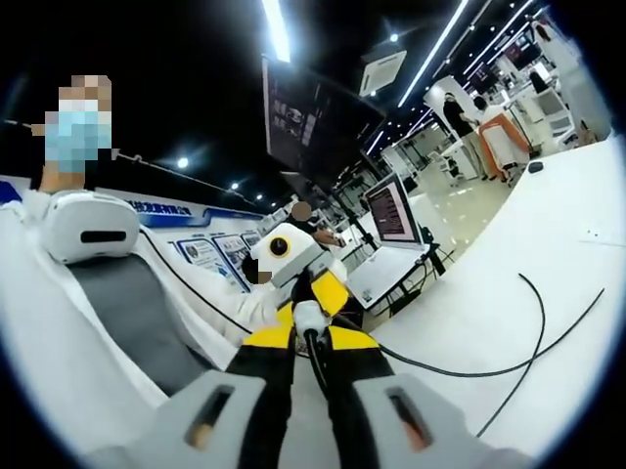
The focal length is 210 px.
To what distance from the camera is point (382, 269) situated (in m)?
0.67

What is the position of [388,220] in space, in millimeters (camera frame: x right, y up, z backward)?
(284, 58, -729)

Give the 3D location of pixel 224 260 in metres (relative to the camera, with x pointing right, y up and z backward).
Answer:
(-1.187, -0.331, -2.618)

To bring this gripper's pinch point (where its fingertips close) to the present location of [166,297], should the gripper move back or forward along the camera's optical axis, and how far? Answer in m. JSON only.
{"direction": "forward", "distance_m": 0.139}

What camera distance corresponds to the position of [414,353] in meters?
0.41

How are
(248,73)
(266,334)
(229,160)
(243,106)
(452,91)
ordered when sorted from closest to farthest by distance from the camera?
1. (266,334)
2. (248,73)
3. (243,106)
4. (229,160)
5. (452,91)

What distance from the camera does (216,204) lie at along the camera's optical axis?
11.909 feet

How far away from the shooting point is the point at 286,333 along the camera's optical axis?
3.83 inches

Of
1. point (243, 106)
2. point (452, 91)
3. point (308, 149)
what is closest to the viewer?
point (308, 149)

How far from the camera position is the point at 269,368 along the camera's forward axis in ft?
0.23

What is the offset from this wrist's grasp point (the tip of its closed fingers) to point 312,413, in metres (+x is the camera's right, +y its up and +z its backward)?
(-0.003, -0.226, -0.116)

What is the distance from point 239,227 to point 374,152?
448.8cm

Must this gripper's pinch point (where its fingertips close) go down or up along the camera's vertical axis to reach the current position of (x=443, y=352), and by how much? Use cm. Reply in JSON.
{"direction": "down", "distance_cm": 20.0}

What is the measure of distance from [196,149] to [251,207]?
2.42 metres

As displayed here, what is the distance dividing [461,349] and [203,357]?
499 millimetres

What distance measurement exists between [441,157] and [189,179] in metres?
5.06

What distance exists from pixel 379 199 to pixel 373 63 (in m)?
2.63

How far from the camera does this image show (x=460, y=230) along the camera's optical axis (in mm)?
2264

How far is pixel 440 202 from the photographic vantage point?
12.218ft

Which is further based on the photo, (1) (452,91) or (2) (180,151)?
(1) (452,91)

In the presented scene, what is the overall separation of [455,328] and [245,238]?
3.68 m

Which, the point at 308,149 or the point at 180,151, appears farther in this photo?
the point at 180,151

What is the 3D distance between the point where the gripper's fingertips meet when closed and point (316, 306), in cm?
1.8

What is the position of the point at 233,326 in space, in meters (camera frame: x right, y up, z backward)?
(-0.154, -0.177, -0.355)

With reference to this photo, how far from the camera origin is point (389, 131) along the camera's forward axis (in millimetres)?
5166

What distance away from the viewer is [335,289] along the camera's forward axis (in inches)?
6.11
